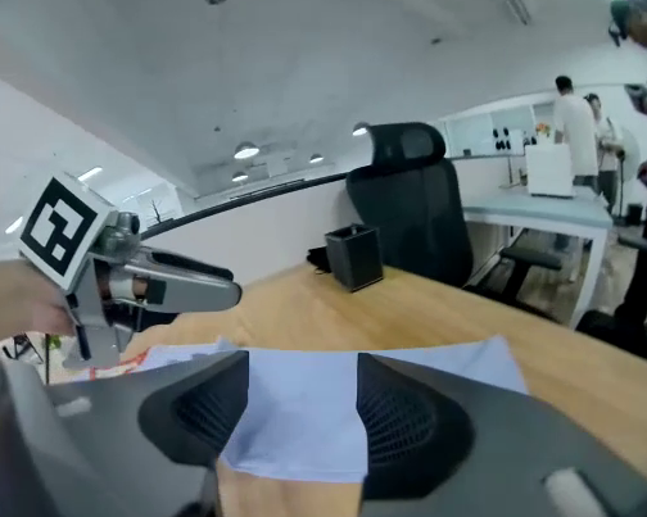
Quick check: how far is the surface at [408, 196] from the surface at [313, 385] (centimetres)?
63.1 centimetres
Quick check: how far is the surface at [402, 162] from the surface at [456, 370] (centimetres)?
63.0 centimetres
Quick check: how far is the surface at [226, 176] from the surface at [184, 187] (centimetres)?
189.0 centimetres
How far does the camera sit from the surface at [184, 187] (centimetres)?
409.0 centimetres
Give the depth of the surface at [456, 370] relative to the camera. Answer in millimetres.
178 millimetres
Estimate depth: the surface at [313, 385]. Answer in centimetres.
20.6 centimetres
